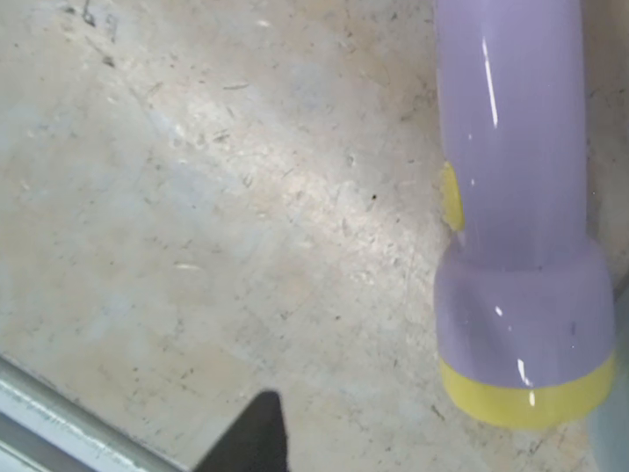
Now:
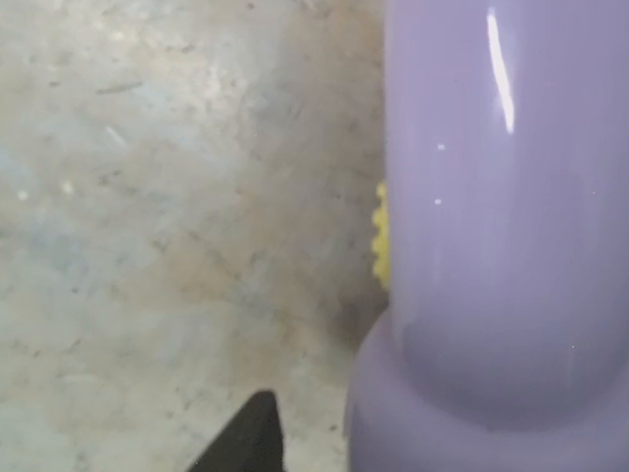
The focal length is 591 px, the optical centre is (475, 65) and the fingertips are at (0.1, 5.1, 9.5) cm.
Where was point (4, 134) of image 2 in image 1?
[170, 108]
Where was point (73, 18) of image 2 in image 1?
[217, 45]
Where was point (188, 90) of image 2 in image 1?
[273, 91]
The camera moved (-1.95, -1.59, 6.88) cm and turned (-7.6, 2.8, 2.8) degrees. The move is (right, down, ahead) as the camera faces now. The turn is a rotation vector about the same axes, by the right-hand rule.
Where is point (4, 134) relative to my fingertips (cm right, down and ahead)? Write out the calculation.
Same point in image 1: (170, 108)
Lens distortion: small
Corrected for the turn = (170, 108) rotated by (7.6, -2.8, -2.8) degrees = (134, 46)
Parallax in x = 134 - 4 = 130 px
Pixels from centre = 134 - 475 = -341 px
Depth = (focal length · move right - pixels from centre · move ahead) / parallax = (591 · (-1.95) - (-341) · 6.88) / 130 = (-1152.45 - (-2346.08)) / 130 = 1193.63 / 130 = 9.2 cm
Right of the camera = (x - centre x) · depth / focal length = (4 - 475) · 9.2 / 591 = -7.3 cm
Down from the camera = (y - centre y) · depth / focal length = (134 - 65) · 9.2 / 591 = 1.1 cm
Offset = (right, down, depth) - fingertips = (-7.3, 1.1, 9.2) - (0.1, 5.1, 9.5) = (-7.4, -4.0, -0.3) cm
Between the fingers? no
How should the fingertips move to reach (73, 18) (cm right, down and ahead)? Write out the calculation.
Same point in image 1: (217, 45)
Lens distortion: small
Corrected for the turn = (217, 45) rotated by (7.6, -2.8, -2.8) degrees = (176, -22)
Parallax in x = 176 - 73 = 103 px
Pixels from centre = 176 - 475 = -299 px
Depth = (focal length · move right - pixels from centre · move ahead) / parallax = (591 · (-1.95) - (-299) · 6.88) / 103 = (-1152.45 - (-2057.12)) / 103 = 904.67 / 103 = 8.8 cm
Right of the camera = (x - centre x) · depth / focal length = (73 - 475) · 8.8 / 591 = -6.0 cm
Down from the camera = (y - centre y) · depth / focal length = (18 - 65) · 8.8 / 591 = -0.7 cm
Offset = (right, down, depth) - fingertips = (-6.0, -0.7, 8.8) - (0.1, 5.1, 9.5) = (-6.1, -5.8, -0.7) cm
Between the fingers? no
